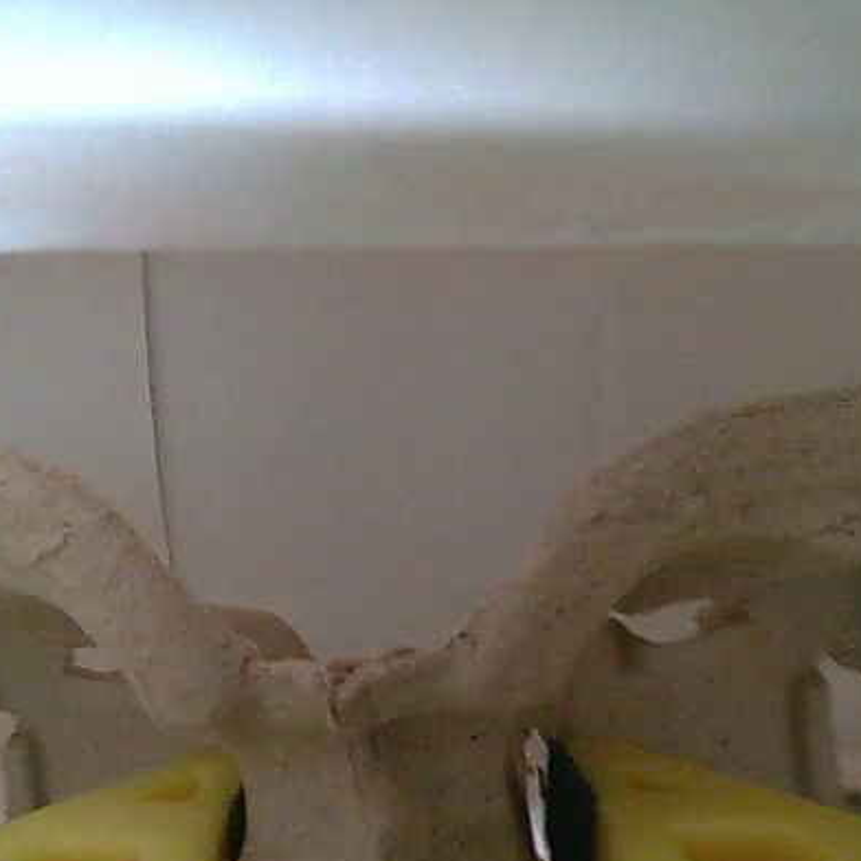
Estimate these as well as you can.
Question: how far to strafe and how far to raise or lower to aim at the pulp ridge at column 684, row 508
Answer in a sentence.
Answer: For the TCP to aim directly at the pulp ridge at column 684, row 508, the required in-plane correction is 2.1 cm to the right and 3.9 cm up.

